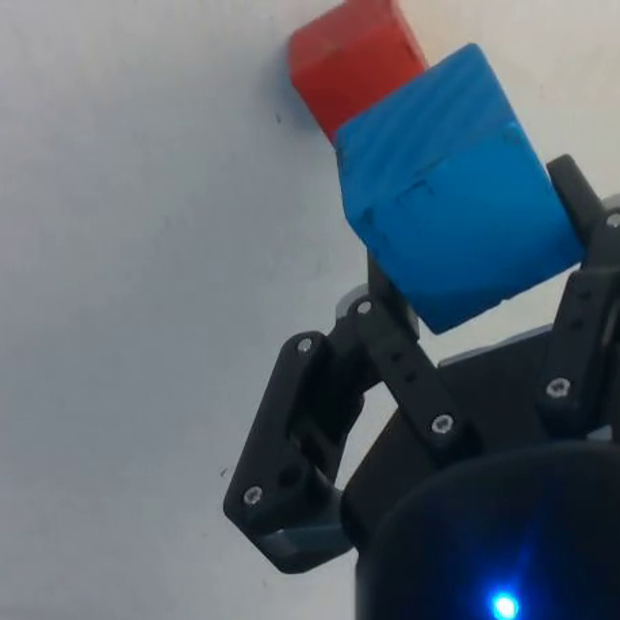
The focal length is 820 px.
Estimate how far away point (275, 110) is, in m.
0.393
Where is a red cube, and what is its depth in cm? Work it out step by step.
Location: (358, 53)
Opposite edges: (301, 94), (407, 24)
Apparent size = sqrt((407 - 301)^2 + (94 - 24)^2) = 127 px
True size ≈ 5.1 cm
Distance = focal length * true size / apparent size = 820 * 5.1 / 127 = 32.9 cm
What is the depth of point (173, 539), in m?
0.581
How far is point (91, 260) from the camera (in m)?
0.437
